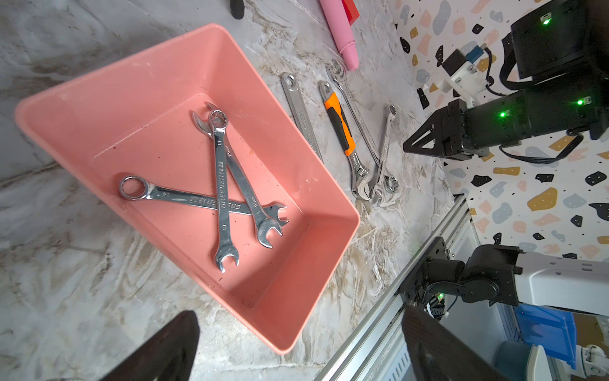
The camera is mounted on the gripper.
(1) What distance is the chrome open-end wrench at 375,187 from the robot's fingertips? Roughly is fine. Don't use digits.
Solution: Fourteen inches
(2) As the gripper's camera sees it, which way, up or down, to aim at the salmon-pink plastic storage box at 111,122?
Solution: Up
(3) For the next grasp on the salmon-pink plastic storage box, shift left or shift right?
Solution: Left
(4) how far ahead along the gripper direction is the salmon-pink plastic storage box
Roughly is fine. Don't use digits.
Solution: Five inches
